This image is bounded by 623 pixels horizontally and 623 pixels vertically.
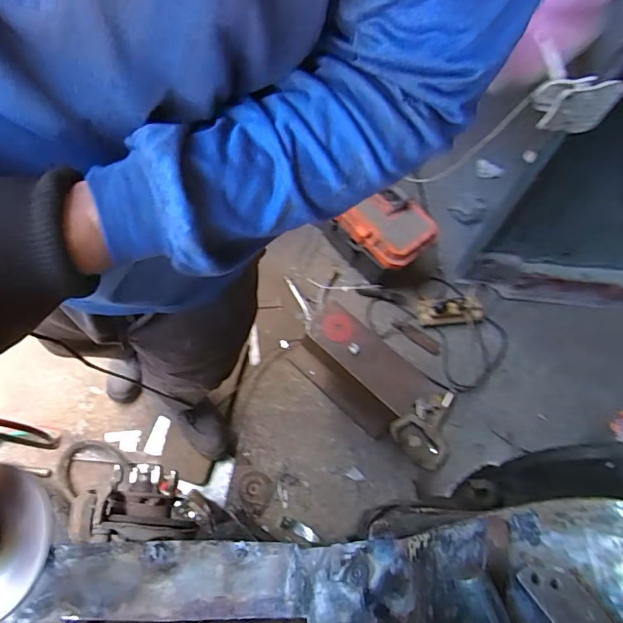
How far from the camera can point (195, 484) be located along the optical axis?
3.892ft

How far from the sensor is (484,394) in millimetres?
1552

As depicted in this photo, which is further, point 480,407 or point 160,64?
point 480,407

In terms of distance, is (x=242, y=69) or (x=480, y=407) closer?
(x=242, y=69)

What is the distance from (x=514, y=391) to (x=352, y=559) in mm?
1365

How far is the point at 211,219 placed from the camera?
26.0 centimetres

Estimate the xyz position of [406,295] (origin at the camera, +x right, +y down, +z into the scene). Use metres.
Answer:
(0.287, -0.038, 1.570)

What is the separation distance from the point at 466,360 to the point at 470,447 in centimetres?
26.5

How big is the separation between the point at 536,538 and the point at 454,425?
1.082m

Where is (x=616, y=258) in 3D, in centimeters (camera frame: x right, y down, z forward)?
(77.8, -12.2, 139.0)

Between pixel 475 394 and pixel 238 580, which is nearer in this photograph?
pixel 238 580

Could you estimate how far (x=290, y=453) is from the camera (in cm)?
130.4

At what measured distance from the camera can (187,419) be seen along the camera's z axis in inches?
44.94

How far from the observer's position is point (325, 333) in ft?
3.933

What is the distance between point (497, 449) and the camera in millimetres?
1408

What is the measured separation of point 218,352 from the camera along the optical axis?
0.707 m

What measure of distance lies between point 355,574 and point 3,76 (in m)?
0.367

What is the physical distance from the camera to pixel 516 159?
177.9 cm

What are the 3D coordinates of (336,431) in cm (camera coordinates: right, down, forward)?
(6.0, 35.4, 134.0)

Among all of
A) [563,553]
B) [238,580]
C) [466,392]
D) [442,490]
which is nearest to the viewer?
[238,580]

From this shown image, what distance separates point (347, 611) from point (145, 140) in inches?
12.89

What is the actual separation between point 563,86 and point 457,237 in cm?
64.7

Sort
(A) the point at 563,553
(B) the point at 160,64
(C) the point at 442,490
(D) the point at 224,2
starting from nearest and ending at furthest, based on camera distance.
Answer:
1. (D) the point at 224,2
2. (B) the point at 160,64
3. (A) the point at 563,553
4. (C) the point at 442,490
